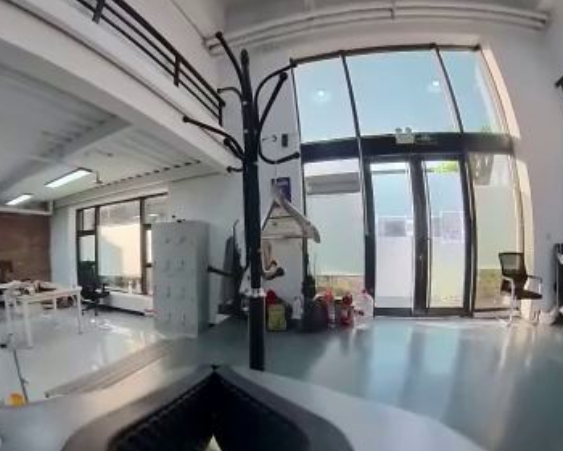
### what is distance of the spot at pixel (92, 200) to the camera
1. 4.4 meters
2. 2.5 meters
1. 4.4 meters

### Would you say the spot at pixel (404, 165) lies more than 2 meters from where the camera is?
1. No
2. Yes
2. Yes

### How far away from the viewer does the spot at pixel (76, 326) sit?
1. 1.8 meters
2. 2.9 meters
2. 2.9 meters

### In three-dimensional space, how far apart are the spot at pixel (367, 226) and the spot at pixel (76, 326)?
1. 1.1 meters
2. 4.9 meters
3. 2.3 meters
2. 4.9 meters

### Please compare the spot at pixel (164, 33) and the spot at pixel (139, 187) and say which is nearer to the camera.
1. the spot at pixel (164, 33)
2. the spot at pixel (139, 187)
1. the spot at pixel (164, 33)

